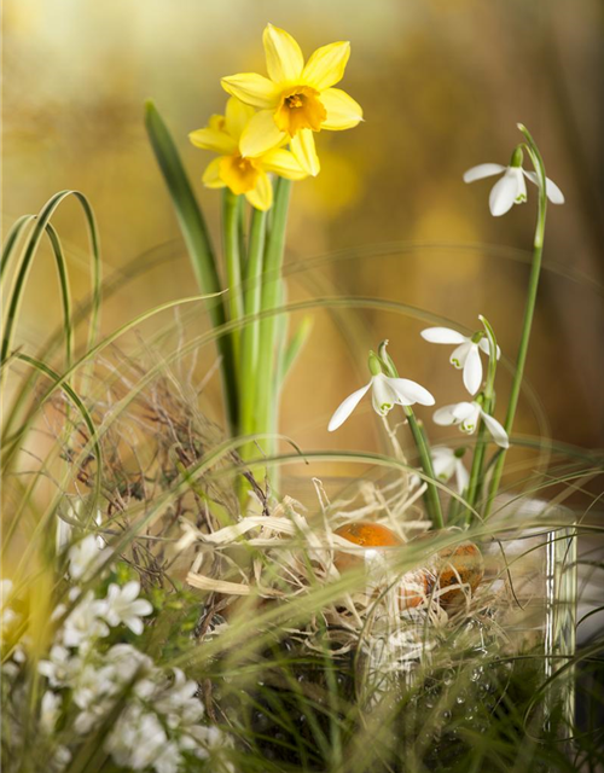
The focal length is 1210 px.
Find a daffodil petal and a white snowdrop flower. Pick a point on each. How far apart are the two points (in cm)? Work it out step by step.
Daffodil petal: at (282, 56), depth ~ 42.4 cm
White snowdrop flower: at (511, 184), depth ~ 45.2 cm
Gap across the image ~ 9.4 cm
Depth gap = 45.2 - 42.4 = 2.8 cm
Distance = sqrt(gap across the image**2 + depth gap**2) = sqrt(9.4**2 + 2.8**2) = 9.8 cm
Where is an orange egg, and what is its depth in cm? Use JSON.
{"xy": [363, 540], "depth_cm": 39.8}
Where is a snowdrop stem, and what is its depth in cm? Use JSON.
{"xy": [528, 308], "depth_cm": 44.3}
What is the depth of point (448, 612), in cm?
37.4
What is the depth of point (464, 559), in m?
0.371
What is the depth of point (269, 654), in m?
0.366
